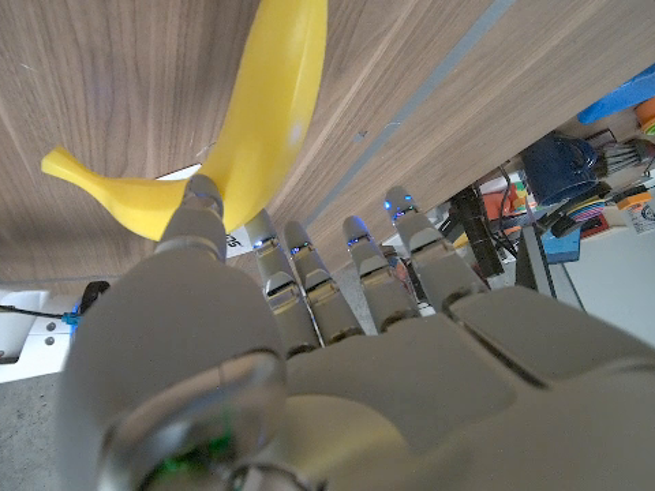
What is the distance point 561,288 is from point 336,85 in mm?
2093

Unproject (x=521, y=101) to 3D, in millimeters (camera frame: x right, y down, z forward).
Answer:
(221, -153, 396)

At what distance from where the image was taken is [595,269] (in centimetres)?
184.7

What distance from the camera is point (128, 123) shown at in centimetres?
25.0

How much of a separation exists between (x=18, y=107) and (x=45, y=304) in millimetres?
167

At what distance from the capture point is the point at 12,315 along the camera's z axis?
241mm

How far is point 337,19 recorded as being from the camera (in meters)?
0.234

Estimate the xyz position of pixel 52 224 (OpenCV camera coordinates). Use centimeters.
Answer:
(-34.8, -2.5, 33.9)

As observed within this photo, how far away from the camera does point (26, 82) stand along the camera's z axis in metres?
0.195

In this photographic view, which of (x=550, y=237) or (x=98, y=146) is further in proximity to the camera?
(x=550, y=237)

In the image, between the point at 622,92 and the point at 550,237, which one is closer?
the point at 622,92

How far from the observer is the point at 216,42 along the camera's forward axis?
0.714 feet

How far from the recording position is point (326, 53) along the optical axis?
0.256 m

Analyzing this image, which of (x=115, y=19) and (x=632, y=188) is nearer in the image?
(x=115, y=19)

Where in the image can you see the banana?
(264, 130)

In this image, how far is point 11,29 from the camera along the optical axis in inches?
6.60

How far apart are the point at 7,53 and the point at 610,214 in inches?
81.62

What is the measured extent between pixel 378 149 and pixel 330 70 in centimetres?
14.4
